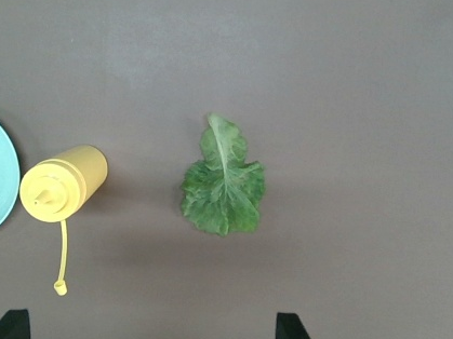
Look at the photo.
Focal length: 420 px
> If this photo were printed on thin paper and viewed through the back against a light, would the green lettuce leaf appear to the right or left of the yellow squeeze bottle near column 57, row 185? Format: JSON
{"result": "left"}
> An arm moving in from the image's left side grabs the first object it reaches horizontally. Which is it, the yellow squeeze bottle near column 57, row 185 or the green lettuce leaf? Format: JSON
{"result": "the yellow squeeze bottle"}
